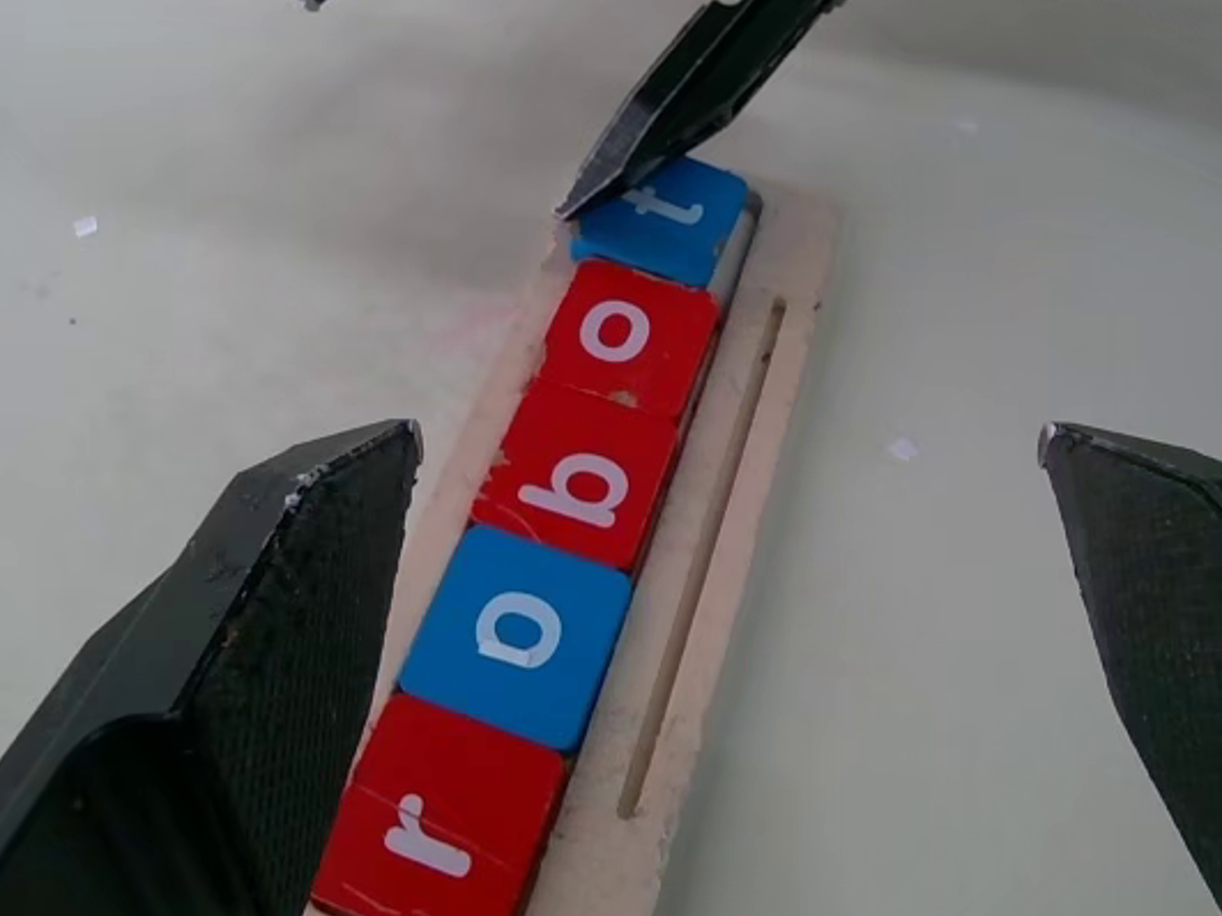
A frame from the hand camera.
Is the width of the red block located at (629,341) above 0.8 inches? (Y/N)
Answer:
Y
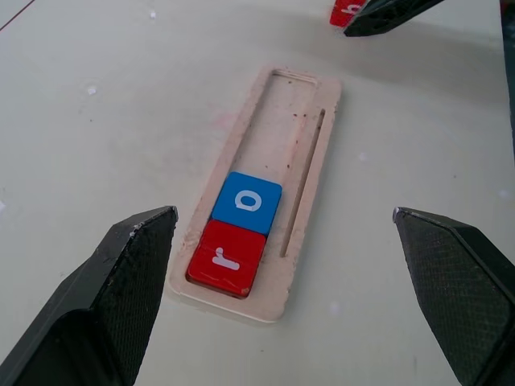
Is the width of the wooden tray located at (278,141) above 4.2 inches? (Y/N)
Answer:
N
